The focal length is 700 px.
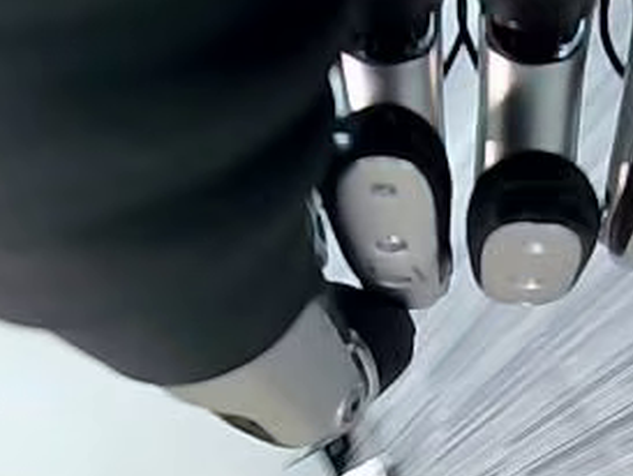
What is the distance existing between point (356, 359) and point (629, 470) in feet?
3.903

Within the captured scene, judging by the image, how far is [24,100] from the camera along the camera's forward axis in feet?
0.240

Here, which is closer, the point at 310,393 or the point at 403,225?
the point at 403,225

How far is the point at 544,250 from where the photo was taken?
4.78 inches

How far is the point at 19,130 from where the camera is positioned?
0.248ft

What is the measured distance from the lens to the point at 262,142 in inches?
3.19

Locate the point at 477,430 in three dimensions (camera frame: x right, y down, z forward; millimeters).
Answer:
(413, 501, 1752)

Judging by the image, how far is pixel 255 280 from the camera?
9.8cm

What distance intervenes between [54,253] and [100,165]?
0.016m

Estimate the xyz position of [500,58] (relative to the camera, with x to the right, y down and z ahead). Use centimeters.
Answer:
(3.2, -3.1, 12.4)

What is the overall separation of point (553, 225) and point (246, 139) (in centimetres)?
6.1

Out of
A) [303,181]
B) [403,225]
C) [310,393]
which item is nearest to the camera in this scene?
[303,181]

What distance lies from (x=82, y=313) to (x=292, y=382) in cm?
8.2

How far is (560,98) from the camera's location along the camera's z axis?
124 millimetres

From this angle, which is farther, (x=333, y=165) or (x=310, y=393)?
(x=310, y=393)

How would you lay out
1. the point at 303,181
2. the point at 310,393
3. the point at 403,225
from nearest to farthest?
the point at 303,181
the point at 403,225
the point at 310,393

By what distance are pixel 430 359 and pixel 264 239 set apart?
1.912 m

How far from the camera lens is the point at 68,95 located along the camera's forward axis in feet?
0.238

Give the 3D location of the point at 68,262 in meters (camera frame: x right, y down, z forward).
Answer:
(-0.028, 0.003, 0.089)

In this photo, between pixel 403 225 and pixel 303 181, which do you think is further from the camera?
pixel 403 225

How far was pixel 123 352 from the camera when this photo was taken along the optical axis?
0.109 meters

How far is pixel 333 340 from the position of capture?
0.560 feet

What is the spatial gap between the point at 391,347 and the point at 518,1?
113 mm
